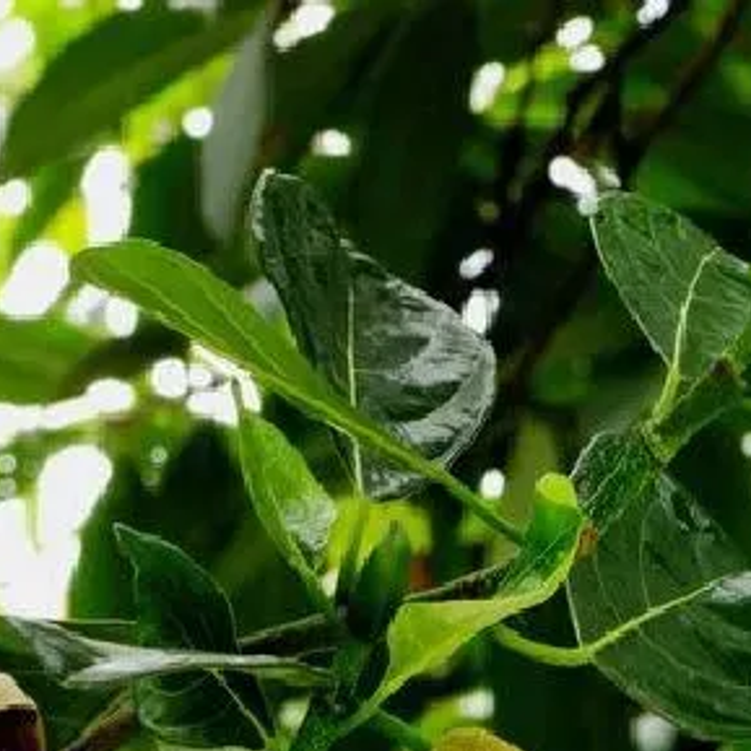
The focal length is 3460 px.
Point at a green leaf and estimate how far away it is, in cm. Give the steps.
Location: (235, 336)
Edge pixels: (92, 248), (450, 484)
Size in the image = √((450 − 92)² + (484 − 248)²) = 429 px
Real size ≈ 11.2 cm
Depth = focal length × real size ÷ size in the image = 3460 × 11.2 ÷ 429 = 90.3 cm
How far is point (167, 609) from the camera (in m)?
0.930
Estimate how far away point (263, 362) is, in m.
0.909
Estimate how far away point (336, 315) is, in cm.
100.2
